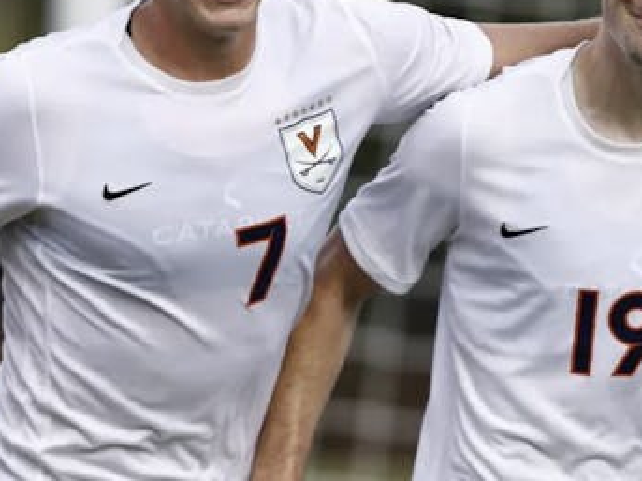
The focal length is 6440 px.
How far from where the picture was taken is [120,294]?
10.7 m

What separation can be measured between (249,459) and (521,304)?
571 millimetres

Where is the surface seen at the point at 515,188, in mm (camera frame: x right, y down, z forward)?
(326, -88, 10777)

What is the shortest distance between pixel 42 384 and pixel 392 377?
48.6ft

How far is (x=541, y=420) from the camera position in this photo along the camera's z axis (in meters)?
10.8

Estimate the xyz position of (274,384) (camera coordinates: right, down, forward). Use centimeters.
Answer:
(-8, 24, 1095)

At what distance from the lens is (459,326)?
1101 centimetres

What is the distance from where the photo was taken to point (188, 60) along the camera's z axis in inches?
416

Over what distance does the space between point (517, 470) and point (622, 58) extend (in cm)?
75

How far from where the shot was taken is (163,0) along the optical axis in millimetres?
10443

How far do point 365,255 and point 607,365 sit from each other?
497mm

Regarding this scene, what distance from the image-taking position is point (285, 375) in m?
10.9

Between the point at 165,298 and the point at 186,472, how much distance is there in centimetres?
36

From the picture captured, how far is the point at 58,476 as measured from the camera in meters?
10.8

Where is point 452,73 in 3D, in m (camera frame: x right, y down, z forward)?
(0.23, -0.29, 11.11)

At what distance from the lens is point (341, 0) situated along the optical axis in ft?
36.8

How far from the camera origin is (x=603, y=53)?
35.2 feet

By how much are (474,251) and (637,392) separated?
1.21 ft
